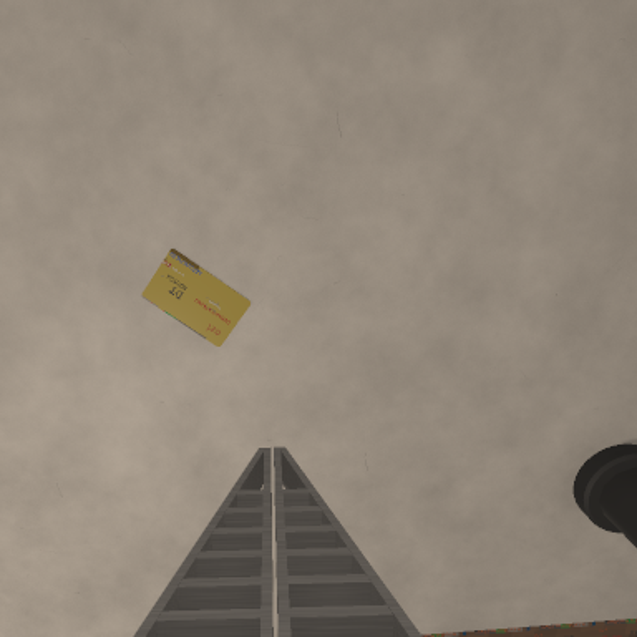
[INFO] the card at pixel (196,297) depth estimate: 42.2 centimeters
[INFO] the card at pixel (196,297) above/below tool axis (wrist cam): Up by 0.8 centimeters
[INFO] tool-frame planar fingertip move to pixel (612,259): Right by 30.0 centimeters and up by 4.3 centimeters
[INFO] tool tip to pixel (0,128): 38.7 centimeters
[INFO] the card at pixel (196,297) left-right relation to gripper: Left
